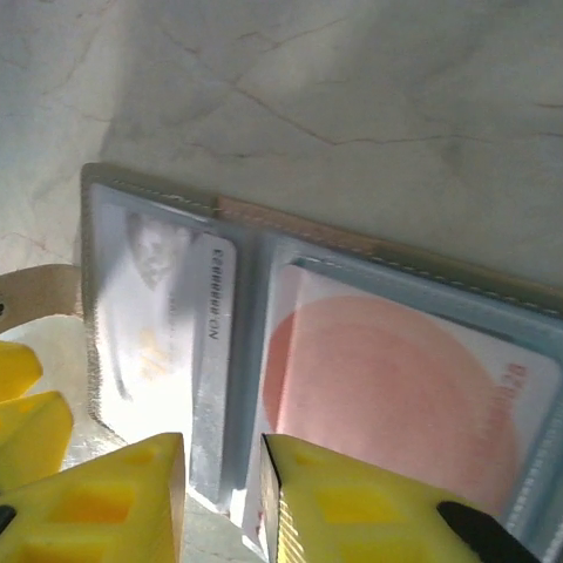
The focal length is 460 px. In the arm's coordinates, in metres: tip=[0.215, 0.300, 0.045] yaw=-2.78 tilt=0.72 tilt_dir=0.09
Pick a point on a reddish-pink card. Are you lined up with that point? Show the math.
Reddish-pink card: pixel (386, 387)
Spot straight below the gripper: (290, 405)
Gap right in the image ≈ 0.023 m
Gap up in the image ≈ 0.013 m
Image right, in the arm's axes = (cos(yaw), sin(yaw)) = (cos(-2.78), sin(-2.78)) = (-0.935, -0.354)
Image up, in the arm's axes = (-sin(yaw), cos(yaw)) = (0.354, -0.935)
Move = gap right × image right + gap up × image up = 0.023 × (-0.935, -0.354) + 0.013 × (0.354, -0.935) = (-0.017, -0.020) m
Target = tip + move = (0.215, 0.300) + (-0.017, -0.020) = (0.198, 0.280) m
Length of the move = √((-0.017)² + (-0.020)²) = 0.026 m
Lined up (within 0.02 m)? 0.026 ≥ 0.02, so no
